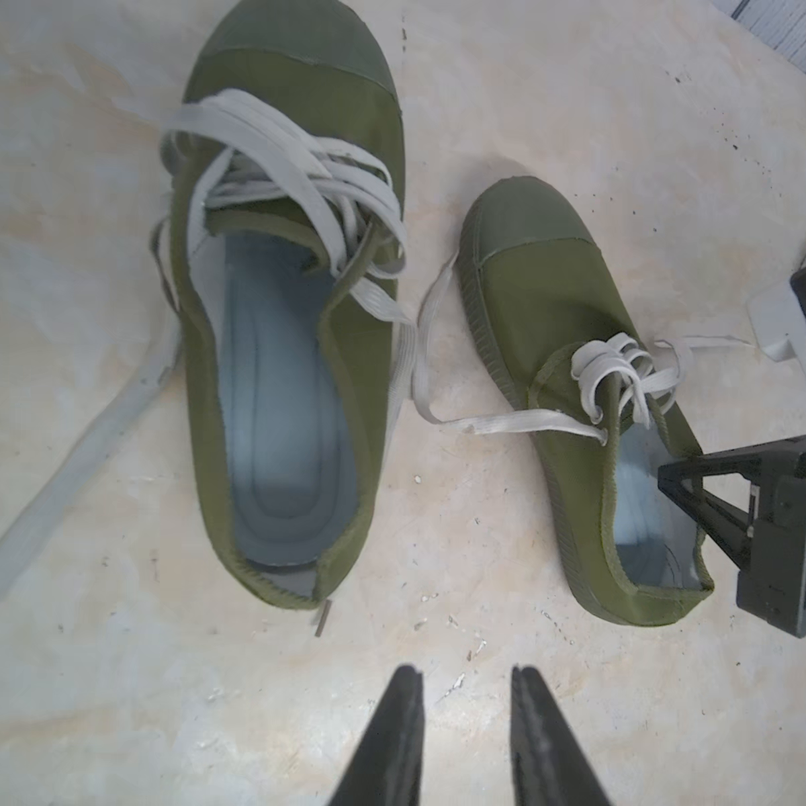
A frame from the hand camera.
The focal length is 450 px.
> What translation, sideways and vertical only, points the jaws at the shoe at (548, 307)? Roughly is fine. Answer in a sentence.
To center the shoe at (548, 307) on the tool axis, the gripper moves 5 cm to the right and 3 cm up.
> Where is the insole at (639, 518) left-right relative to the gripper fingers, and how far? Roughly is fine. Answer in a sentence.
The side-to-side move that centers the gripper on the insole at (639, 518) is 11 cm to the right.
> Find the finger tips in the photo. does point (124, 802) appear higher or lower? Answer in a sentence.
Point (124, 802) is lower in the photo.
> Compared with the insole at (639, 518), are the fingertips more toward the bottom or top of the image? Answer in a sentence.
The fingertips are closer to the bottom edge than the insole at (639, 518).
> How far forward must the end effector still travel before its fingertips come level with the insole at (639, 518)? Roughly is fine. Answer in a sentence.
The insole at (639, 518) lies ahead of the gripper tips, along the gripper axis, by 15 cm.
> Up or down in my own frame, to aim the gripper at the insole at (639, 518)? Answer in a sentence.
To aim directly at the insole at (639, 518), the end effector must shift, in its own frame, down.
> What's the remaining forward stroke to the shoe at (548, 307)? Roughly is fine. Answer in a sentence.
Along where the gripper points, the separation between its tips and the shoe at (548, 307) is 19 cm.
